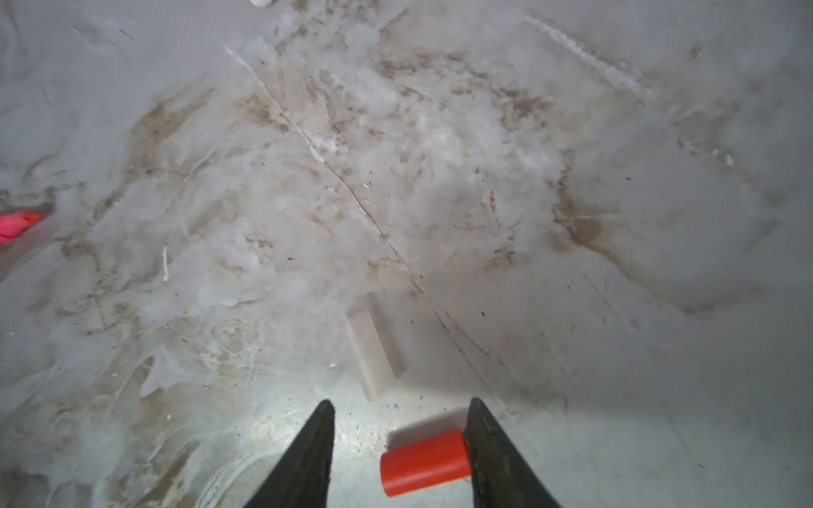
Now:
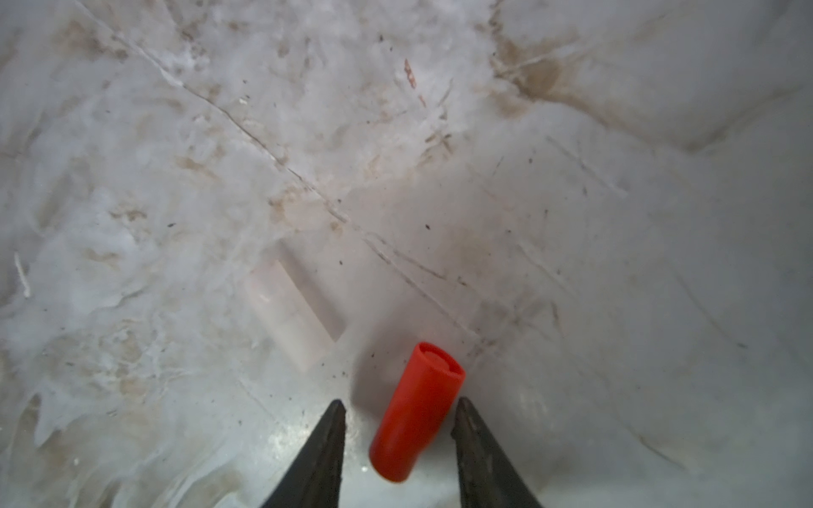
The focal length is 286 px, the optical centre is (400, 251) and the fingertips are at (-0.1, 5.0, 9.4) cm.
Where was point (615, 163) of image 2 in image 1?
[631, 306]
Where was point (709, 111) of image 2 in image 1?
[705, 288]
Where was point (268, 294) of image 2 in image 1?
[360, 334]
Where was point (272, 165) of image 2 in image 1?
[377, 237]
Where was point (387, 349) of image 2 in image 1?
[433, 396]
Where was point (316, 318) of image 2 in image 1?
[386, 359]
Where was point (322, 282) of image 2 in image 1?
[395, 332]
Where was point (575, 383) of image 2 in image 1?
[571, 461]
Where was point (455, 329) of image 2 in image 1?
[488, 395]
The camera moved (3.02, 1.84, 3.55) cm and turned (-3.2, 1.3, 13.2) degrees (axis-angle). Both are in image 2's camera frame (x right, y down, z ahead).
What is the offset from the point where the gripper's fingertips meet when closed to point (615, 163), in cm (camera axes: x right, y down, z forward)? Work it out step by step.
Same point in image 1: (631, 306)
Lens distortion: small, but non-square pixels can throw off triangulation
Estimated depth ≈ 9.1 cm
Right of the camera ≈ 6.8 cm
Down from the camera ≈ -2.6 cm
From the fingertips = (right, down, depth) - fingertips = (6.8, -2.6, 9.1) - (-0.1, 5.0, 9.4) = (6.9, -7.6, -0.3) cm
Between the fingers? no
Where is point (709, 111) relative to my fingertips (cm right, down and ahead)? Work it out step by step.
Same point in image 1: (705, 288)
Lens distortion: small, but non-square pixels can throw off triangulation
Estimated depth ≈ 8.7 cm
Right of the camera ≈ 9.4 cm
Down from the camera ≈ -4.0 cm
From the fingertips = (right, down, depth) - fingertips = (9.4, -4.0, 8.7) - (-0.1, 5.0, 9.4) = (9.5, -9.0, -0.7) cm
Between the fingers? no
